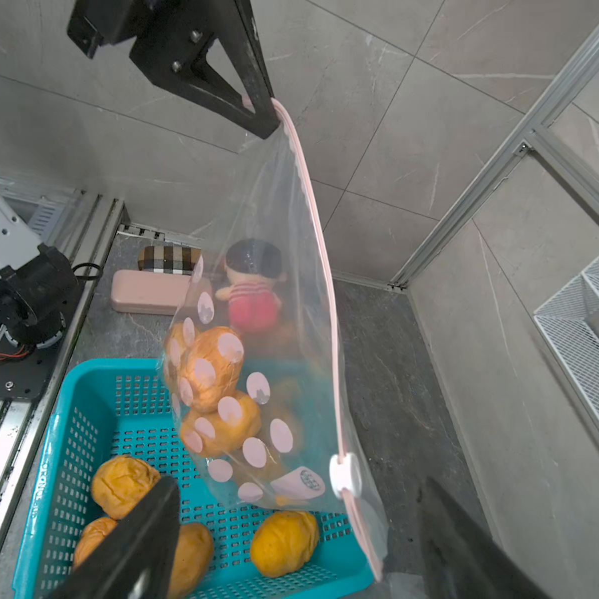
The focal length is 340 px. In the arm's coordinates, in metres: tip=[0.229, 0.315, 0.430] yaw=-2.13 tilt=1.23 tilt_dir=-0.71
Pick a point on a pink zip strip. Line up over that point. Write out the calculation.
Pink zip strip: at (316, 232)
Spot straight below the gripper: (156, 592)
Offset right in the picture ≈ 0.000 m
Offset up in the picture ≈ 0.098 m
Picture right, in the arm's axes = (cos(yaw), sin(yaw)) = (cos(-2.13), sin(-2.13)) = (-0.531, -0.848)
Picture up, in the arm's axes = (-sin(yaw), cos(yaw)) = (0.848, -0.531)
Move = offset right × picture right + offset up × picture up = 0.000 × (-0.531, -0.848) + 0.098 × (0.848, -0.531) = (0.083, -0.052) m
Goal = tip + move = (0.229, 0.315) + (0.083, -0.052) = (0.312, 0.263) m
Distance to move = √(0.083² + (-0.052)²) = 0.098 m
Lined up before moving (within 0.02 m)? 0.098 ≥ 0.02, so no
